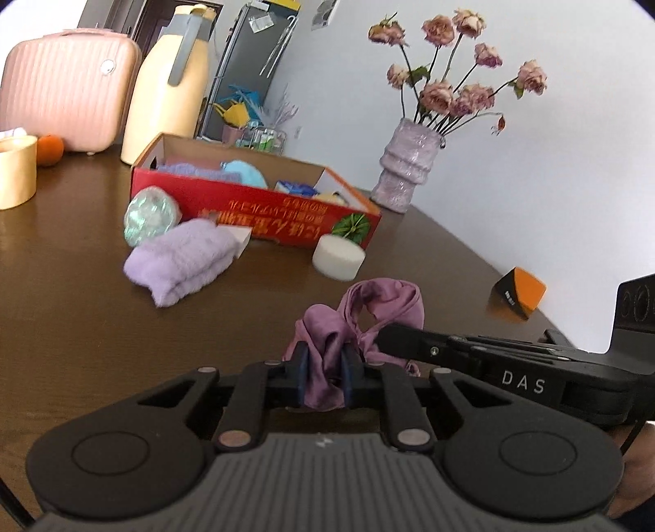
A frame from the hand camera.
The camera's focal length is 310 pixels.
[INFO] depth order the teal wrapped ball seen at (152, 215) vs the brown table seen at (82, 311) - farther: teal wrapped ball
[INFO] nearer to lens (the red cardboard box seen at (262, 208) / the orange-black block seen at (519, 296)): red cardboard box
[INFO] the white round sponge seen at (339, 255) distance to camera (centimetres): 36
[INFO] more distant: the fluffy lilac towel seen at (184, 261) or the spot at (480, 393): fluffy lilac towel seen at (184, 261)
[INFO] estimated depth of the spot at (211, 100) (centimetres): 251
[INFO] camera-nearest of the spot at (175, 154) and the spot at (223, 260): spot at (223, 260)
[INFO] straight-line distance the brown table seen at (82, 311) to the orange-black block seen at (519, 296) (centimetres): 71
